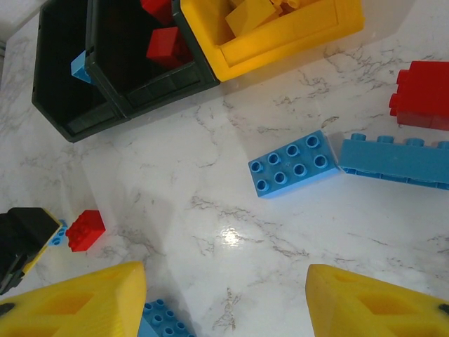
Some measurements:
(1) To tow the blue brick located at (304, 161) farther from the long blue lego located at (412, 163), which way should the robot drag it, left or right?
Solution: Left.
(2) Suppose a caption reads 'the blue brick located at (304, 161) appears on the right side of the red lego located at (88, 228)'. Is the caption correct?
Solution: Yes.
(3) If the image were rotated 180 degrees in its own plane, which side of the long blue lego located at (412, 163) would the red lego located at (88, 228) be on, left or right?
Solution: Right.
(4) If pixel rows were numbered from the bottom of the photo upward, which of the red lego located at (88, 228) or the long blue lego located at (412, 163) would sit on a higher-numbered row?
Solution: The long blue lego.
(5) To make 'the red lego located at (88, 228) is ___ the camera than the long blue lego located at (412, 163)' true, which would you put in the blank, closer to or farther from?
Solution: Farther from.
